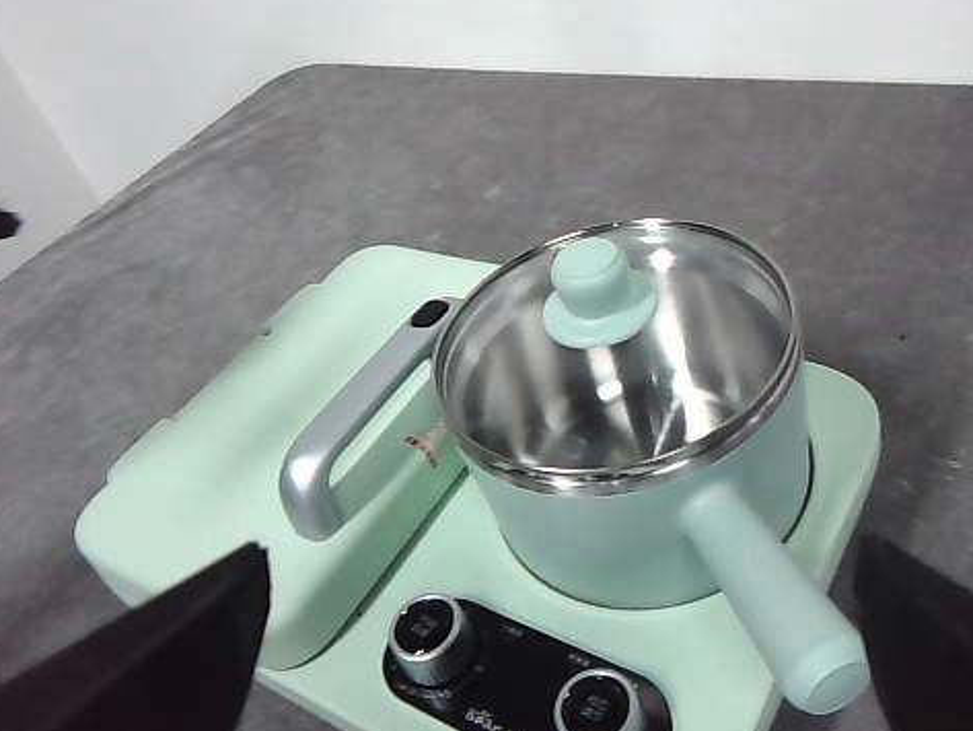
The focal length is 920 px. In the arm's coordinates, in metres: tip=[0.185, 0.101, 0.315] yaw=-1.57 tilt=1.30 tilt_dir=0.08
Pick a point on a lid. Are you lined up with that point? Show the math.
Lid: at (609, 338)
Going straight down, the gripper lands: below the image
Error right in the image ≈ -0.016 m
Error up in the image ≈ 0.211 m
Image right, in the arm's axes = (cos(yaw), sin(yaw)) = (cos(-1.57), sin(-1.57)) = (0.001, -1.000)
Image up, in the arm's axes = (-sin(yaw), cos(yaw)) = (1.000, 0.001)
Move = error right * image right + error up * image up = -0.016 * (0.001, -1.000) + 0.211 * (1.000, 0.001) = (0.211, 0.016) m
New position = tip + move = (0.185, 0.101) + (0.211, 0.016) = (0.396, 0.117) m
Distance to move = sqrt(0.211^2 + 0.016^2) = 0.212 m
Lined up (within 0.02 m)? 0.212 >= 0.02, so no
